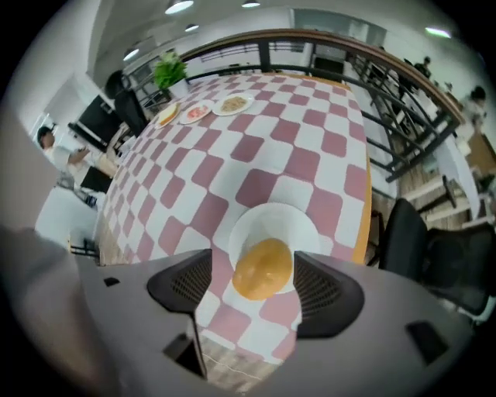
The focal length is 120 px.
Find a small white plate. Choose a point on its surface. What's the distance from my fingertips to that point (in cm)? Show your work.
Where the fingertips would meet: pixel (243, 250), depth ≈ 10.7 cm
Small white plate: pixel (273, 219), depth ≈ 20.0 cm
Forward = object depth - fingertip depth = 20.0 - 10.7 = 9.3 cm
Right of the fingertips ≈ 4.6 cm
Down from the fingertips ≈ -1.1 cm
Distance = √(forward² + right² + down²) = √(9.3² + 4.6² + (-1.1)²) = 10.4 cm
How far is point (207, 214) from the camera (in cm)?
23.4
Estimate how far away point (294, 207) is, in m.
0.198
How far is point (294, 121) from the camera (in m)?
0.282
